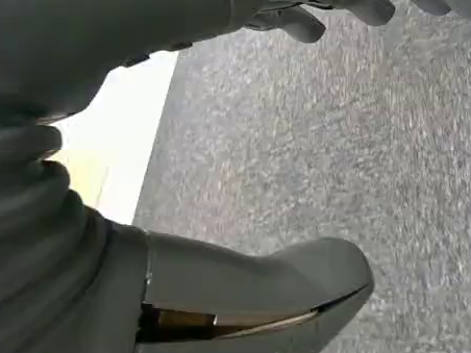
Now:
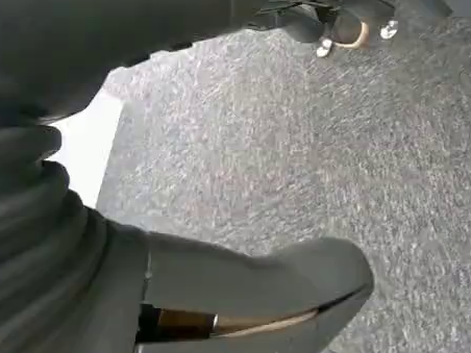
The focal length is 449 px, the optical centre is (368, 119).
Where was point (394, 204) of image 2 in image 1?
[463, 135]
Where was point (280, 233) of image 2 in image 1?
[340, 150]
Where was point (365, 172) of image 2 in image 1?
[435, 98]
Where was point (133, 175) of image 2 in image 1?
[200, 75]
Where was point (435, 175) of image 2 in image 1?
out of view
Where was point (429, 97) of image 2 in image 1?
out of view
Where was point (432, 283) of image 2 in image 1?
out of view
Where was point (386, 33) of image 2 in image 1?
out of view
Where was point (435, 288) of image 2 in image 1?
out of view
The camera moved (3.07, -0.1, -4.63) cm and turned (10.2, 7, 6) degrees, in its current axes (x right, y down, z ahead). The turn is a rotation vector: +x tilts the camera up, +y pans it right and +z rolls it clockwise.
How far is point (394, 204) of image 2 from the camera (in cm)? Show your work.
In image 1: (463, 135)
Lens distortion: small
Without the rotation = (463, 135) rotated by (-10.2, -7, -6) degrees = (414, 208)
Disparity in x = 414 - 394 = 20 px
Pixels from centre = 414 - 368 = 46 px
Depth = (focal length * move right - pixels from centre * move ahead) / disparity = (449 * 3.07 - 46 * (-4.63)) / 20 = (1378.43 - (-212.98)) / 20 = 1591.41 / 20 = 79.6 cm
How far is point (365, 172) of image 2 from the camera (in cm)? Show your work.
In image 1: (435, 98)
Lens distortion: small
Without the rotation = (435, 98) rotated by (-10.2, -7, -6) degrees = (382, 174)
Disparity in x = 382 - 365 = 17 px
Pixels from centre = 382 - 368 = 14 px
Depth = (focal length * move right - pixels from centre * move ahead) / disparity = (449 * 3.07 - 14 * (-4.63)) / 17 = (1378.43 - (-64.82)) / 17 = 1443.25 / 17 = 84.9 cm
